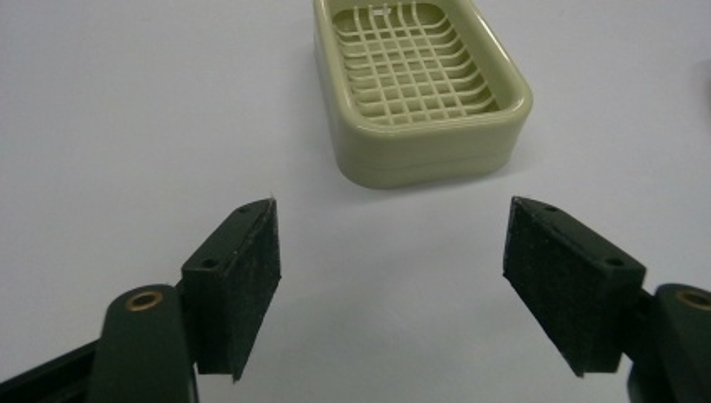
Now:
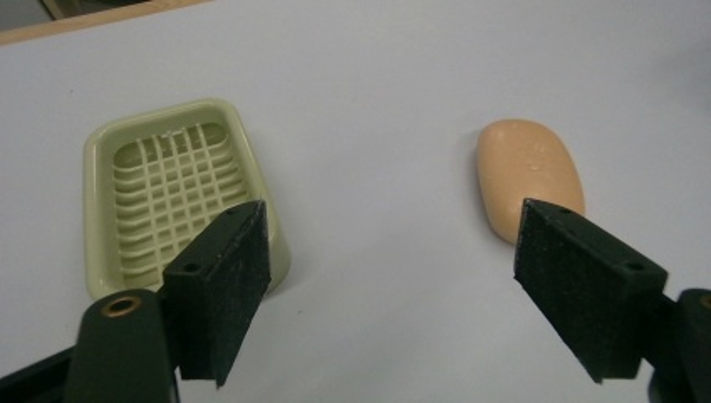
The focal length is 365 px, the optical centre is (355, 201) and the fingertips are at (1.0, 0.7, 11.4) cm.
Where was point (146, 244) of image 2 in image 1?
[377, 109]
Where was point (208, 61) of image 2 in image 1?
out of view
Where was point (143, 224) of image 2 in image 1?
[372, 93]
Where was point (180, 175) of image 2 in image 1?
[401, 52]
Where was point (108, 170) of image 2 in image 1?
[334, 30]
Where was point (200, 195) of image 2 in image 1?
[428, 77]
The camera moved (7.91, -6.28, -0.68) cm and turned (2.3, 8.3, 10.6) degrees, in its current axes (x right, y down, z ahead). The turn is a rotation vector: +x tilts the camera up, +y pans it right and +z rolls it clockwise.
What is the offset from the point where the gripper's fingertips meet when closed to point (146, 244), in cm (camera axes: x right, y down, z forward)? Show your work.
Match in image 1: (377, 109)
Lens distortion: small
Without the rotation = (377, 109) rotated by (-2.3, -8.3, -10.6) degrees = (308, 126)
Shift in x = 308 - 146 = 162 px
Pixels from centre = 308 - 355 = -47 px
Depth = (focal length * move right - pixels from centre * move ahead) / shift = (365 * 7.91 - (-47) * (-0.68)) / 162 = (2887.15 - 31.96) / 162 = 2855.19 / 162 = 17.6 cm
Right of the camera = (x - centre x) * depth / focal length = (146 - 355) * 17.6 / 365 = -10.1 cm
Down from the camera = (y - centre y) * depth / focal length = (244 - 201) * 17.6 / 365 = 2.1 cm
From the fingertips = (right, down, depth) - fingertips = (-10.1, 2.1, 17.6) - (1.0, 0.7, 11.4) = (-11.1, 1.4, 6.2) cm
Between the fingers? no
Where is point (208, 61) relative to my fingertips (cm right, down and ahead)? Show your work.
Match in image 1: out of view, so can't triangulate
Estimated depth ~ 29.6 cm
Right of the camera ~ -12.0 cm
Down from the camera ~ -11.5 cm
From the fingertips = (right, down, depth) - fingertips = (-12.0, -11.5, 29.6) - (1.0, 0.7, 11.4) = (-13.0, -12.2, 18.2) cm
Between the fingers? no
